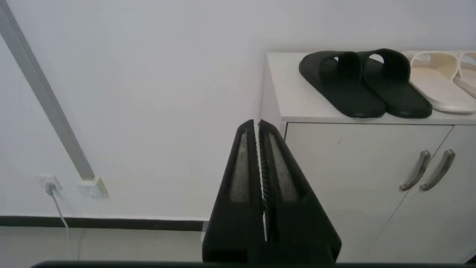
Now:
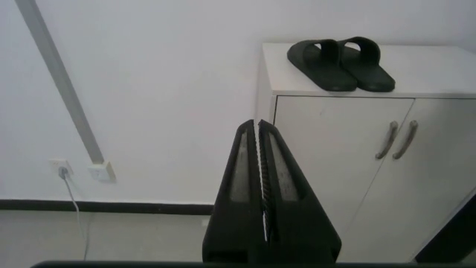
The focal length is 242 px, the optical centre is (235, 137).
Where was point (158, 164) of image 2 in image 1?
[153, 180]
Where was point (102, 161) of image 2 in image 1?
[92, 178]
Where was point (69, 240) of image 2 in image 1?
[58, 259]
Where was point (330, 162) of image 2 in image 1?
[347, 193]
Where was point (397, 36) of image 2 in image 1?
[420, 44]
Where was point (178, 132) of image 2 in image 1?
[173, 147]
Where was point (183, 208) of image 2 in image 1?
[180, 224]
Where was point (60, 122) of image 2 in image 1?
[45, 136]
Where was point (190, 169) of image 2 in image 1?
[187, 185]
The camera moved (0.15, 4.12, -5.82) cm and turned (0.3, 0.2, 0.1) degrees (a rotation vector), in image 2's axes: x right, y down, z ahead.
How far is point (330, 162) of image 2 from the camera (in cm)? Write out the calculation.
Match in image 1: (347, 193)
Lens distortion: small
Corrected for the turn = (347, 193) rotated by (-0.3, -0.2, -0.1) degrees = (346, 194)
Disparity in y = 194 - 162 = 32 px
Pixels from centre = 194 - 137 = 57 px
Depth = (focal length × move down - pixels from centre × move ahead) / disparity = (242 × 4.12 - 57 × (-5.82)) / 32 = (997.04 - (-331.74)) / 32 = 1328.78 / 32 = 41.5 cm
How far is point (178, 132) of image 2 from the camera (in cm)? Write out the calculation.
Match in image 1: (173, 147)
Lens distortion: small
Corrected for the turn = (173, 147) rotated by (-0.3, -0.2, -0.1) degrees = (172, 148)
Disparity in y = 148 - 132 = 16 px
Pixels from centre = 148 - 137 = 11 px
Depth = (focal length × move down - pixels from centre × move ahead) / disparity = (242 × 4.12 - 11 × (-5.82)) / 16 = (997.04 - (-64.02)) / 16 = 1061.06 / 16 = 66.3 cm
